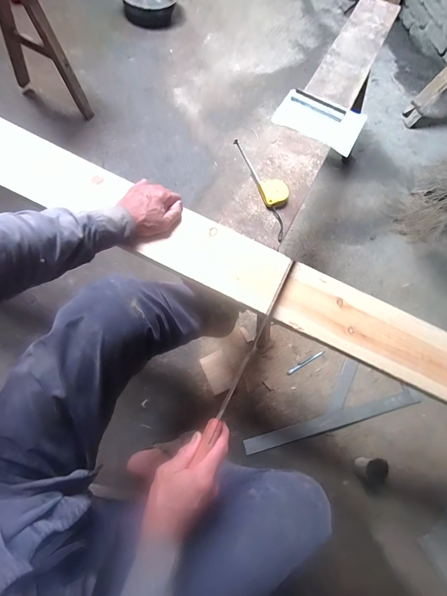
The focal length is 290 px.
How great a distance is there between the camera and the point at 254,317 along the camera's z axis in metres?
1.027

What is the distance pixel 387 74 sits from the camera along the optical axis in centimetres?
161.8

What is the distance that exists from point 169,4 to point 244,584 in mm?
2449

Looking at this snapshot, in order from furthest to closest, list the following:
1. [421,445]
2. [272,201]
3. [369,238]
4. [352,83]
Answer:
[369,238] > [421,445] > [352,83] > [272,201]

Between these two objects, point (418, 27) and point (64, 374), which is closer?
point (64, 374)

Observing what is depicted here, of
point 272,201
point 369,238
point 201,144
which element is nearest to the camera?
point 272,201

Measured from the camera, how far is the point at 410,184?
1317mm

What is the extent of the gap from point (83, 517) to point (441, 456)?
3.316 ft

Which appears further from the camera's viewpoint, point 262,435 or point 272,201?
point 262,435

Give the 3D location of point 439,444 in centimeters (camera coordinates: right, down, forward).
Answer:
(66.6, 45.3, 89.4)

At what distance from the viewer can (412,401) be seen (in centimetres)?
94.6

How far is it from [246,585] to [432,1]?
2.720m

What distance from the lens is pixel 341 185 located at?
4.204 feet

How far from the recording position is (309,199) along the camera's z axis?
122.6cm

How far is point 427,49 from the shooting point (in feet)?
5.734

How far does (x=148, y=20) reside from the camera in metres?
1.674

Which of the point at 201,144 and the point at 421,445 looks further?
the point at 201,144

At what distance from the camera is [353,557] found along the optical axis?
0.760m

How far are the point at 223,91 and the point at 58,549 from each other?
1.828m

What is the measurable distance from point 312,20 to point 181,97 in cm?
109.9

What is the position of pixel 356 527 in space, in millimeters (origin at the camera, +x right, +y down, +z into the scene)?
(363, 626, 789)

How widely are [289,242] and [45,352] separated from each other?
1001mm

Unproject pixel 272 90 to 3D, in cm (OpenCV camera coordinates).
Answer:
(25.7, -108.7, 151.9)
